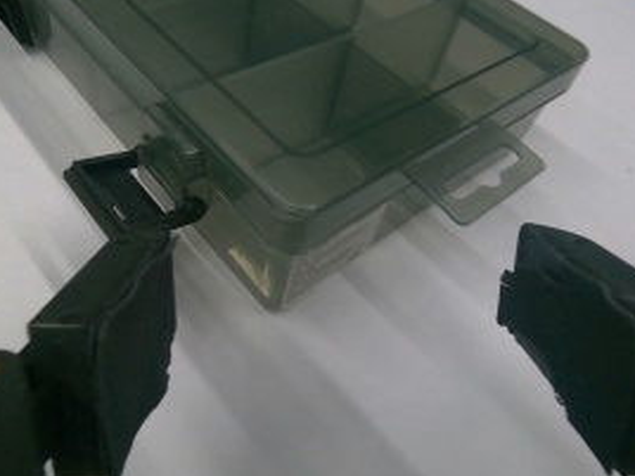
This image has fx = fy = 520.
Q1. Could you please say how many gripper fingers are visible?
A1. There are two gripper fingers visible.

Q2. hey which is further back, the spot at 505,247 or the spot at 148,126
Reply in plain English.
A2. The more distant is the spot at 505,247.

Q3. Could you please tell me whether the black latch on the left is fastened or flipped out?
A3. The black latch is flipped out.

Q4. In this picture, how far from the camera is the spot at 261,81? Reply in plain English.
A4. Somewhere near 13.7 cm.

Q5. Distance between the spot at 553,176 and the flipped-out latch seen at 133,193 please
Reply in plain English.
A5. I'd say 15.9 cm.

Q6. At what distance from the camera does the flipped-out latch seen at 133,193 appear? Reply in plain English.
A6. Roughly 12.7 cm.

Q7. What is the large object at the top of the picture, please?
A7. A clear, greyish plastic compartment box

